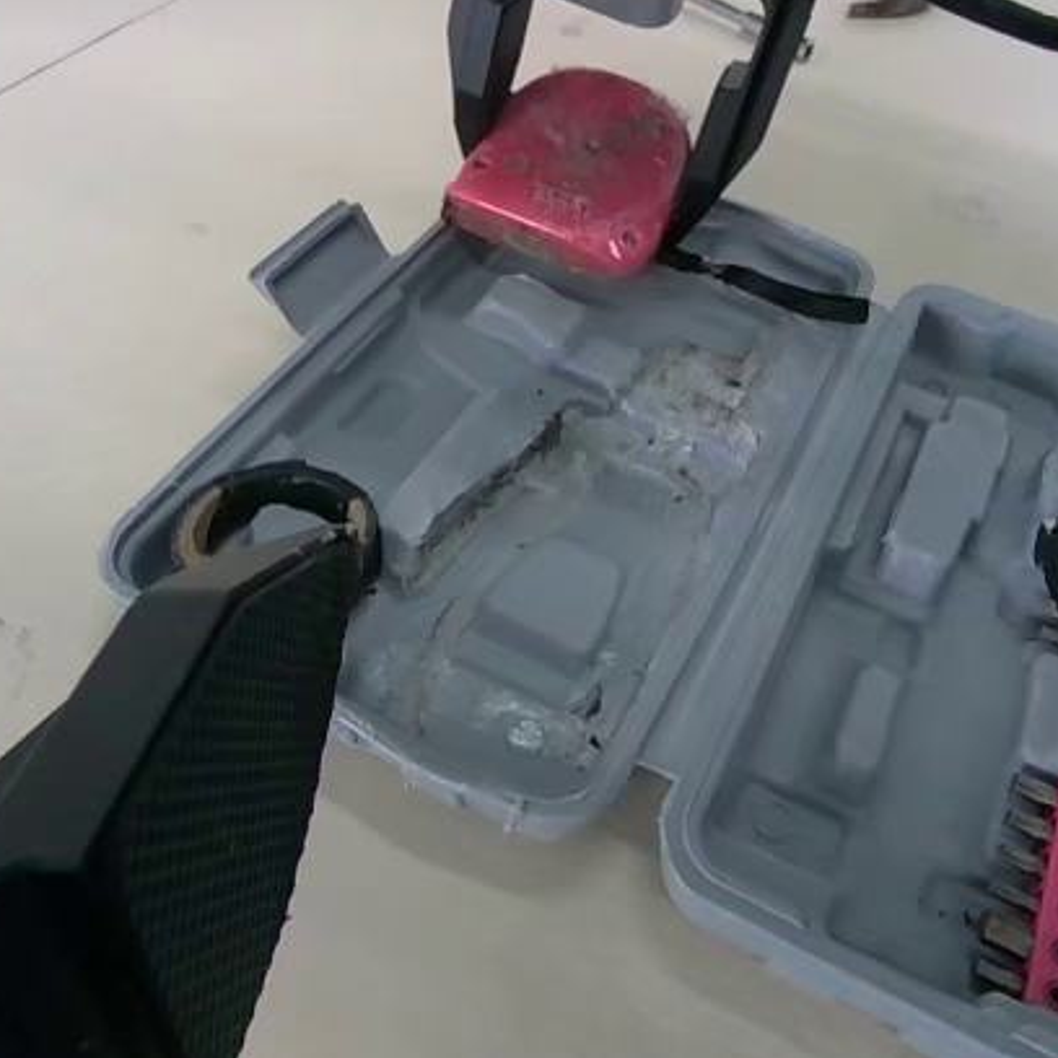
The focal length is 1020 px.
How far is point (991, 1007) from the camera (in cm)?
16.9
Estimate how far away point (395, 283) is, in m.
0.278
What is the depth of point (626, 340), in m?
0.288
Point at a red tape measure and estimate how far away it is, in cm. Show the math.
Location: (569, 172)
Opposite edges: (488, 134), (676, 201)
Span in the image = sqrt((676 - 488)^2 + (201 - 134)^2) = 200 px
Real span: about 5.5 cm
Distance = focal length * real span / span in the image = 1020 * 5.5 / 200 = 28.1 cm
